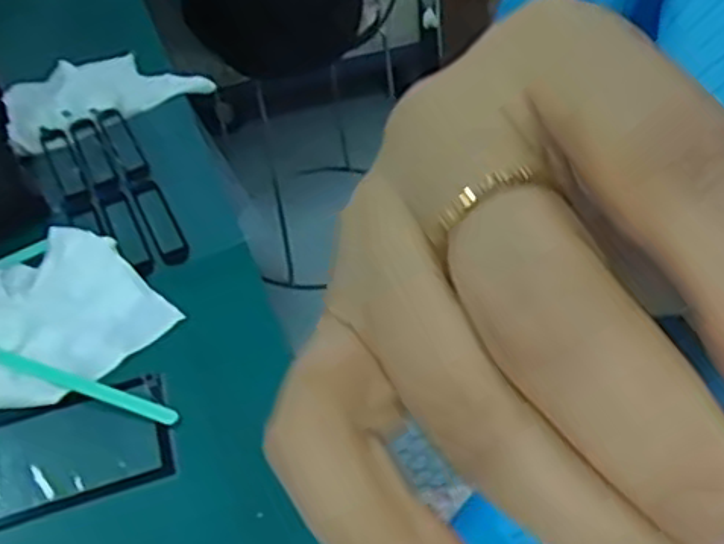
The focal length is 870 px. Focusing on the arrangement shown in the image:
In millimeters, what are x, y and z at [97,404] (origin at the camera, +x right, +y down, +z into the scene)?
(-118, 59, 390)

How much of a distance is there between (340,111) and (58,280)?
153.5 centimetres

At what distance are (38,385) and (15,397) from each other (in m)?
0.011

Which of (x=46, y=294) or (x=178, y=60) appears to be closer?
(x=46, y=294)

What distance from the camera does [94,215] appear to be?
495mm

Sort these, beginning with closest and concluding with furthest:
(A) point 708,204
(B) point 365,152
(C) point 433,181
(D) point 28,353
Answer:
(A) point 708,204 < (C) point 433,181 < (D) point 28,353 < (B) point 365,152

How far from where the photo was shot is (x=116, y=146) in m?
0.542

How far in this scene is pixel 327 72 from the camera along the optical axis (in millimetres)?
1431

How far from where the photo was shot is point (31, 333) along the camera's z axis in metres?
0.419

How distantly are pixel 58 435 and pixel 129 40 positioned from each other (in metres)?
0.856

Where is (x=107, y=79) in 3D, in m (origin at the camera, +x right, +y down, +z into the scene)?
(-0.174, -0.131, 0.597)

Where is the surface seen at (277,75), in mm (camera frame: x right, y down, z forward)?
(-134, -311, 1378)

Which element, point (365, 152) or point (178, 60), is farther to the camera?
point (365, 152)

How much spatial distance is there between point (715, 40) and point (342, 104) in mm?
1788

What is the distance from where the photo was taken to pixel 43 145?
21.65 inches

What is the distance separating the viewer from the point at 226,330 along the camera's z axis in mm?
437

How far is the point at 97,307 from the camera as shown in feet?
1.408

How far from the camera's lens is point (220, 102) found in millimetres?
1723

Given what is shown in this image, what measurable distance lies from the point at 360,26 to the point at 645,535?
1.347 metres

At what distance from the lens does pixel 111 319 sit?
0.426m

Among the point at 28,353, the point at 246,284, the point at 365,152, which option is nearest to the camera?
the point at 28,353

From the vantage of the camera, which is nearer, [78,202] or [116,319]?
[116,319]

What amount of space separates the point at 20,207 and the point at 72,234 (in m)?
0.053
